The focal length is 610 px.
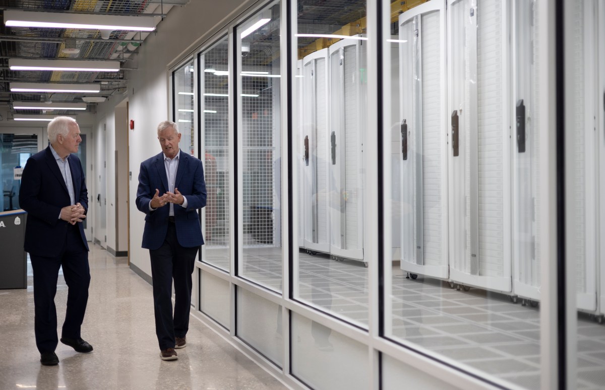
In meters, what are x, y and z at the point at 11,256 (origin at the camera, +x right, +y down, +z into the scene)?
(-3.82, 0.81, 8.01)

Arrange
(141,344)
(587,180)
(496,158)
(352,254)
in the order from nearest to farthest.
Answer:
(587,180) < (496,158) < (352,254) < (141,344)

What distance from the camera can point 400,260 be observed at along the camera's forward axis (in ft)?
9.37

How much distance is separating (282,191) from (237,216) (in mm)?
1168

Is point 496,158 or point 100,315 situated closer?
point 496,158

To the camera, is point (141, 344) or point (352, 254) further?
point (141, 344)

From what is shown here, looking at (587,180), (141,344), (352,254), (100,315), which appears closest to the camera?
(587,180)

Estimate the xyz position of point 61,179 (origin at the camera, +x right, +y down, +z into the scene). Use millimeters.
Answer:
(-1712, -111, 4340)

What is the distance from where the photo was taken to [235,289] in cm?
508

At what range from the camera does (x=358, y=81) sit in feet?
10.2

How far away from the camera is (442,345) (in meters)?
2.49

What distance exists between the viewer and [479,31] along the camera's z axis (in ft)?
9.57

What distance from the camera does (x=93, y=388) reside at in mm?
3754

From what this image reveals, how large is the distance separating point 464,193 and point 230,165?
2.79 meters

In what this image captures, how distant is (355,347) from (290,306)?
0.84 meters

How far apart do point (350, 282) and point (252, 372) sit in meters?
1.28

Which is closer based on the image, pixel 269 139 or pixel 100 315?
pixel 269 139

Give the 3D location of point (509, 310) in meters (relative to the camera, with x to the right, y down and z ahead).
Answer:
(0.74, 0.41, 2.18)

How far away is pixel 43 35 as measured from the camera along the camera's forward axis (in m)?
7.93

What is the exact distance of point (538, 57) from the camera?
2.11 metres

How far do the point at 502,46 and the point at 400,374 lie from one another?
1481 millimetres

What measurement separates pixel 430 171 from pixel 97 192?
47.7ft

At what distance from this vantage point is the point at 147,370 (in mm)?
4148
